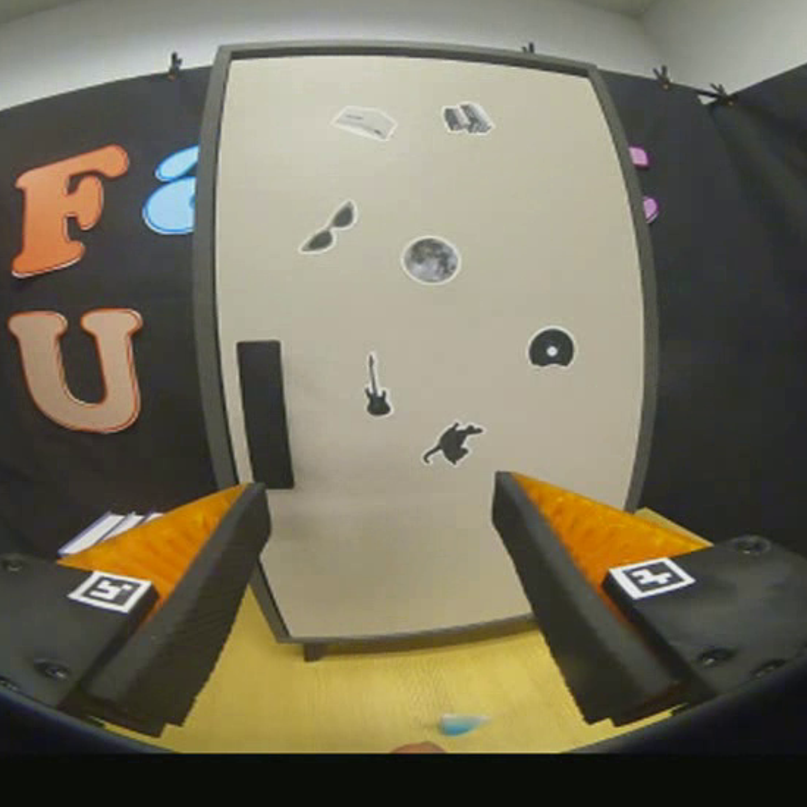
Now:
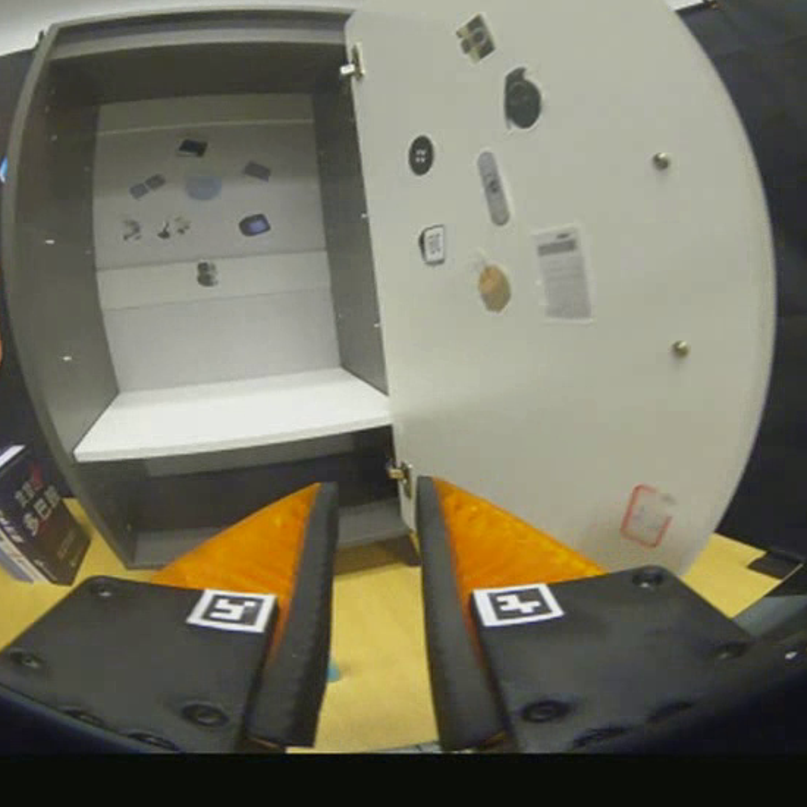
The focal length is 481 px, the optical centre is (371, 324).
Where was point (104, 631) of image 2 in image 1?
on the gripper
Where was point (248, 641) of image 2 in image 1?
on the gripper
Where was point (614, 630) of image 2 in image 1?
on the gripper
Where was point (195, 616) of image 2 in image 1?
on the gripper
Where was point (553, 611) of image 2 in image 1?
on the gripper
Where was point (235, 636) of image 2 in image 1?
on the gripper
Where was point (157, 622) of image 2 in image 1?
on the gripper
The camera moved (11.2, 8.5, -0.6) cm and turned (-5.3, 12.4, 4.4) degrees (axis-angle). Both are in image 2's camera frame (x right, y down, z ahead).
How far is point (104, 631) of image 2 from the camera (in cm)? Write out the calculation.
In image 1: it moves with the camera, so can't triangulate
Estimated depth ≈ 5.8 cm
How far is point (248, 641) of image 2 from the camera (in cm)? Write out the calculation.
In image 1: it moves with the camera, so can't triangulate
Estimated depth ≈ 6.2 cm
